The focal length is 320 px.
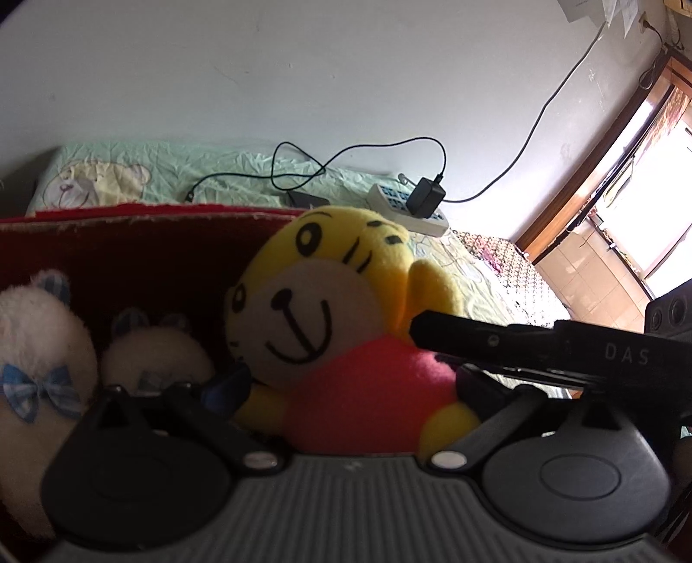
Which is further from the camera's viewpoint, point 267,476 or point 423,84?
point 423,84

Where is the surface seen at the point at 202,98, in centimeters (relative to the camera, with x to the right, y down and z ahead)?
(-24.0, -29.5, 39.4)

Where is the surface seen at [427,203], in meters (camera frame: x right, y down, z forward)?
(0.123, -0.151, 0.546)

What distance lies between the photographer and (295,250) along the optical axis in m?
0.163

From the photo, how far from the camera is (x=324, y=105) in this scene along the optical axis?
51.3 cm

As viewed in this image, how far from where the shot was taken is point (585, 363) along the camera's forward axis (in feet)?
0.298

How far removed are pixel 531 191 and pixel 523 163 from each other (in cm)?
23.2

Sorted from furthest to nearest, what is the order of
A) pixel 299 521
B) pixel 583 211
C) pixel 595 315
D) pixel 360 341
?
pixel 595 315, pixel 583 211, pixel 360 341, pixel 299 521

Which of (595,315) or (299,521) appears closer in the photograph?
(299,521)

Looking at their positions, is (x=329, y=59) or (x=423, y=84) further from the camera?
(x=423, y=84)

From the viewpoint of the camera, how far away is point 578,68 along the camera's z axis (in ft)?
2.134

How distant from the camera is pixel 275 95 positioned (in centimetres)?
45.5

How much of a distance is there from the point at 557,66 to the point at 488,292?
2.340 feet

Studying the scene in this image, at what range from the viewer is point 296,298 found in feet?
0.509

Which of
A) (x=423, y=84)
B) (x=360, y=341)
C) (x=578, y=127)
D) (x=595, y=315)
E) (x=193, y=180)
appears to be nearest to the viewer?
(x=360, y=341)

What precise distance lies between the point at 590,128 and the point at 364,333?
1.415 meters

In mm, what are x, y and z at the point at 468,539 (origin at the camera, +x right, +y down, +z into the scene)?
(18, 40, 38)

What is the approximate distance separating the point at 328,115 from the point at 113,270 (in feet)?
1.633

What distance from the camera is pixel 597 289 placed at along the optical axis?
2083 millimetres

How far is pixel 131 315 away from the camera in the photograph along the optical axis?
183 millimetres

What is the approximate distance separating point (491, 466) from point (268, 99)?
1.829 ft

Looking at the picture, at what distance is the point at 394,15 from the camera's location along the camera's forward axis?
40.5 centimetres

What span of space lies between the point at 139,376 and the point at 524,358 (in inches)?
7.15
